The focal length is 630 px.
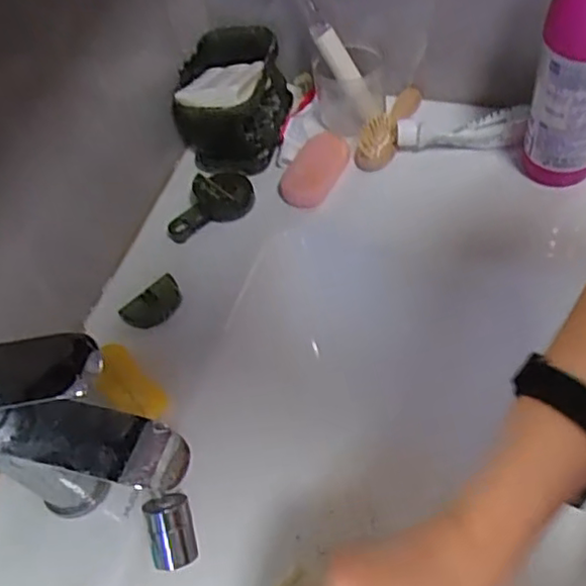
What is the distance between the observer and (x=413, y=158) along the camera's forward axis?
655 mm

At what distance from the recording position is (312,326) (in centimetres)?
60.2

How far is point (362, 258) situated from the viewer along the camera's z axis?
0.624 m

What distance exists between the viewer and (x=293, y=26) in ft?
2.298

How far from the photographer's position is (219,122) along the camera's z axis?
2.144 ft

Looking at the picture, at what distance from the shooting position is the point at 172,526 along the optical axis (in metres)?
0.383

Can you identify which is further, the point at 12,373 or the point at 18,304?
the point at 18,304

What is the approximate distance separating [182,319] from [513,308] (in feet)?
1.026

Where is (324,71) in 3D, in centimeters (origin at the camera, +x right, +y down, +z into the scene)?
(3.8, -22.8, 68.7)

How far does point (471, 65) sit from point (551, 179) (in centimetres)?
15.8

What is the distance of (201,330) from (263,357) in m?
0.060

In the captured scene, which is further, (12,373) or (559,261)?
(559,261)

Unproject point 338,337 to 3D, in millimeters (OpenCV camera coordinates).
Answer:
(46, 44, 601)

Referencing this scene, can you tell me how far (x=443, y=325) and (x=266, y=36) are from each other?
13.95 inches

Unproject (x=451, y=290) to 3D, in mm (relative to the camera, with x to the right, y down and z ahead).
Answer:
(157, -2, 605)

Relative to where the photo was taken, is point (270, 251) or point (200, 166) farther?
point (200, 166)

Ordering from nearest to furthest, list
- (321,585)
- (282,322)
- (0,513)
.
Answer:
(0,513) → (321,585) → (282,322)

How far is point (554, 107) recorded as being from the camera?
54.0cm

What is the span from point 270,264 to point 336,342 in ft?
0.325

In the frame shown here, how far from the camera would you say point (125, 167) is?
678 mm

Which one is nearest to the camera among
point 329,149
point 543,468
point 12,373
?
point 543,468

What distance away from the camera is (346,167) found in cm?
65.9

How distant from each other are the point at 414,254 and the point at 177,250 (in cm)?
23.1
